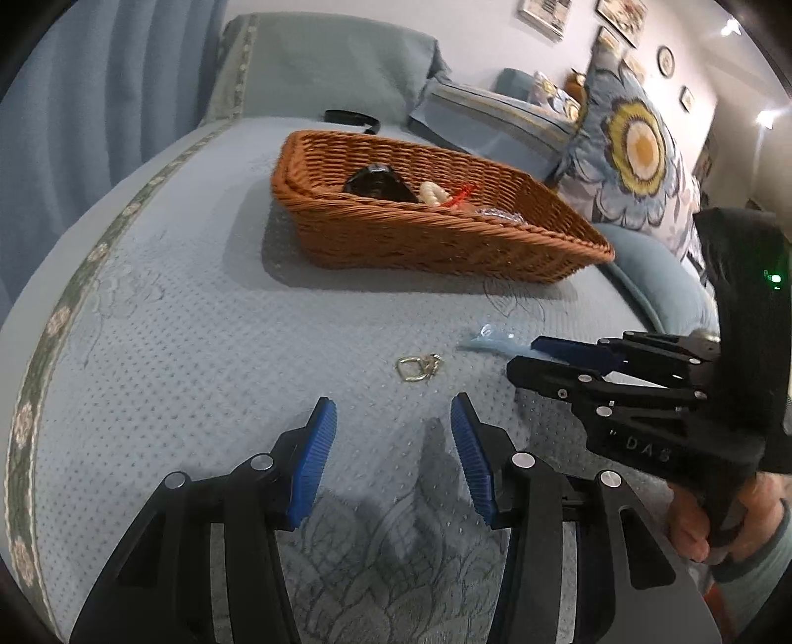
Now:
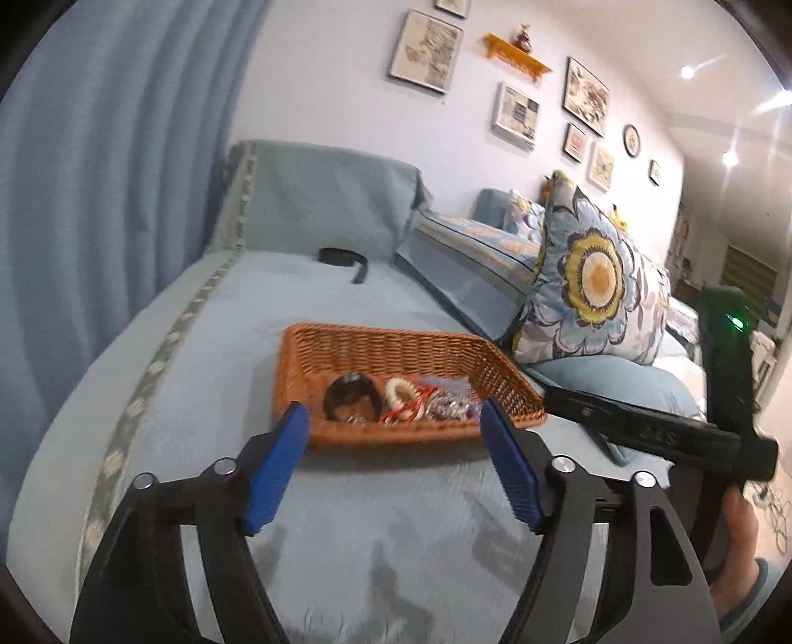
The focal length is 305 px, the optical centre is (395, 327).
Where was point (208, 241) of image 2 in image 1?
[201, 116]
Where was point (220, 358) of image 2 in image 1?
[206, 187]
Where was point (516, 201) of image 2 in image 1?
[541, 83]
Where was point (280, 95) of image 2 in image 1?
out of view
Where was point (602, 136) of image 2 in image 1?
[635, 47]
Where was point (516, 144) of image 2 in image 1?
[543, 32]
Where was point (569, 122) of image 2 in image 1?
[602, 24]
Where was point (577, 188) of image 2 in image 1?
[621, 59]
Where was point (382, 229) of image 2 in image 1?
[395, 94]
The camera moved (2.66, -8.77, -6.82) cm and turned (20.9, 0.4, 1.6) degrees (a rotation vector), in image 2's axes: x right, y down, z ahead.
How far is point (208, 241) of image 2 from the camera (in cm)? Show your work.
Match in image 1: (201, 116)
Lens distortion: too large to triangulate
Depth ≈ 97.4 cm
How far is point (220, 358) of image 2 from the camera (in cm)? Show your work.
Match in image 1: (206, 187)
Lens distortion: too large to triangulate
Depth ≈ 36.8 cm
